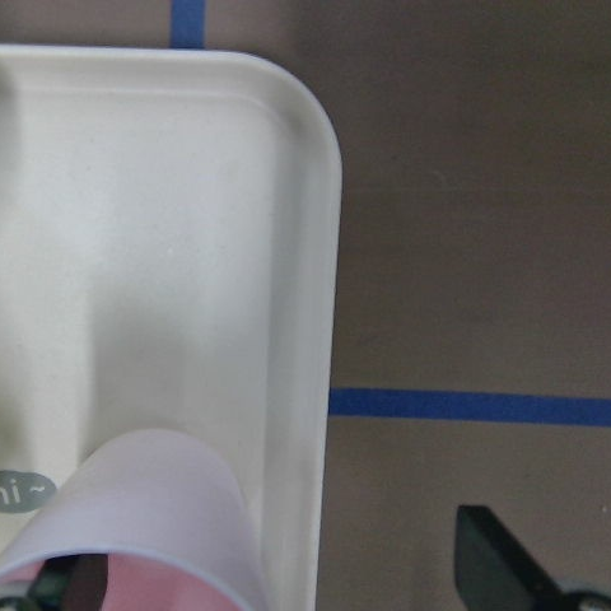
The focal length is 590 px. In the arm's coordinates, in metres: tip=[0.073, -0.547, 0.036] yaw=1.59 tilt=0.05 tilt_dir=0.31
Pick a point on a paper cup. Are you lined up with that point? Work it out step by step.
Paper cup: pixel (154, 502)
Where the gripper would land: (277, 459)
Gap right in the image ≈ -0.034 m
Gap up in the image ≈ 0.015 m (measured parallel to the ground, though from here the point appears below the landing spot)
Image right, in the arm's axes = (cos(yaw), sin(yaw)) = (cos(1.59), sin(1.59)) = (-0.019, 1.000)
Image up, in the arm's axes = (-sin(yaw), cos(yaw)) = (-1.000, -0.019)
Move = gap right × image right + gap up × image up = -0.034 × (-0.019, 1.000) + 0.015 × (-1.000, -0.019) = (-0.014, -0.034) m
New position = tip + move = (0.073, -0.547) + (-0.014, -0.034) = (0.059, -0.581) m
Distance to move = √((-0.014)² + (-0.034)²) = 0.037 m
Lined up (within 0.02 m)? 0.037 ≥ 0.02, so no
